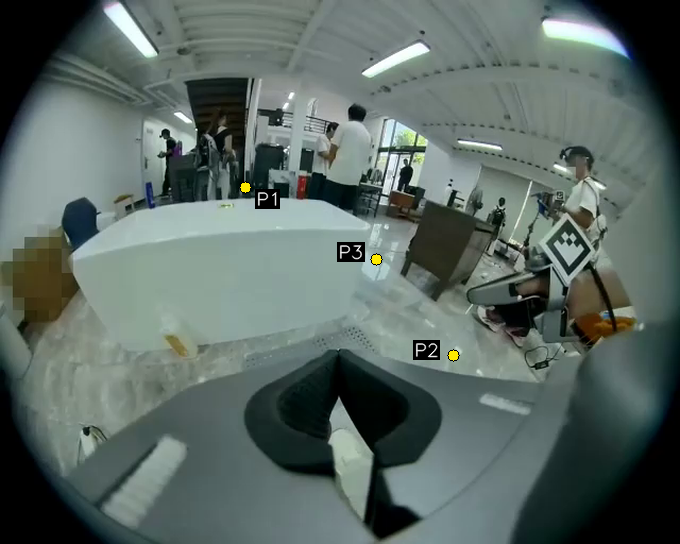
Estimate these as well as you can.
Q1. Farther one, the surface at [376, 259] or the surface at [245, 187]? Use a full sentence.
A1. For the surface at [376, 259] versus the surface at [245, 187], the deeper object is the surface at [245, 187].

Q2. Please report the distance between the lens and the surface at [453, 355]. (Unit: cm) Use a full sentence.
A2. The estimated depth of the surface at [453, 355] from the camera is 78.9 cm.

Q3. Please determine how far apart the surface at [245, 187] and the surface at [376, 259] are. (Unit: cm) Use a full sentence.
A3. Between the surface at [245, 187] and the surface at [376, 259], the distance is 297.3 cm.

